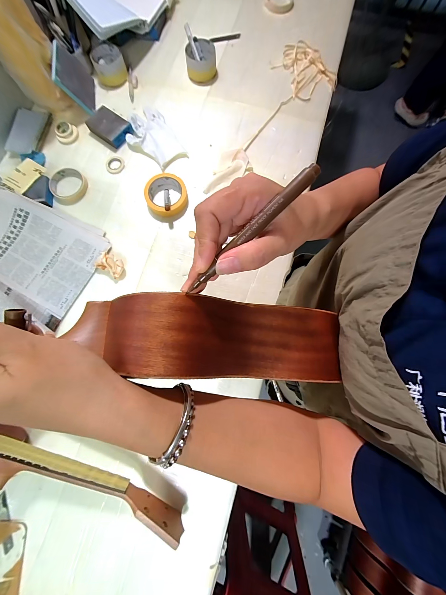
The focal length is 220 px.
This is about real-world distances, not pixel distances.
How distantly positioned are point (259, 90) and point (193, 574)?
1.12 meters

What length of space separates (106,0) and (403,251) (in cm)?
91.0

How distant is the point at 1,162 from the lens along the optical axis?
570mm

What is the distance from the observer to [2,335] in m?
0.13

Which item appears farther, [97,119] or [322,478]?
[97,119]

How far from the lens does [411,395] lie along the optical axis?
14.2 centimetres

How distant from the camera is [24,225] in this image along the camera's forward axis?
0.53 meters

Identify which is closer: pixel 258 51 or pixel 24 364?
pixel 24 364

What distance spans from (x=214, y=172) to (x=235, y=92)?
0.866 feet

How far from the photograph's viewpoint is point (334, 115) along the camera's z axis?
1.32 metres

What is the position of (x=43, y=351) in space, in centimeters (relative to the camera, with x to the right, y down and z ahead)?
(-10.6, 3.2, 13.1)

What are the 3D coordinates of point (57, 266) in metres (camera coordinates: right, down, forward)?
(-0.388, -0.072, 0.516)

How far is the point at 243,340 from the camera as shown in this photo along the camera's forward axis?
20.7 cm

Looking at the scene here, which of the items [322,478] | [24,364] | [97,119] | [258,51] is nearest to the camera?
[24,364]

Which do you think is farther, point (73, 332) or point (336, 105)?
point (336, 105)

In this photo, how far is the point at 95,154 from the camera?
575mm

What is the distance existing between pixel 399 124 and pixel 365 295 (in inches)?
70.92

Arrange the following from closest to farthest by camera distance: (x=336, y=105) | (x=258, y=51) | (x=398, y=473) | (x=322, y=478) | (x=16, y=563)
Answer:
(x=398, y=473) < (x=322, y=478) < (x=16, y=563) < (x=258, y=51) < (x=336, y=105)

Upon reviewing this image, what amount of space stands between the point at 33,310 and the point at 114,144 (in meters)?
0.45

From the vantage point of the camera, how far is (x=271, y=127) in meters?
0.58

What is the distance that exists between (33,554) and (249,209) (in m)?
0.71

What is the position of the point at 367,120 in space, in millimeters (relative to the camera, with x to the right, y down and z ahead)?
(893, -1088, 1362)

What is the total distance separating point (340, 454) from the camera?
19.0cm
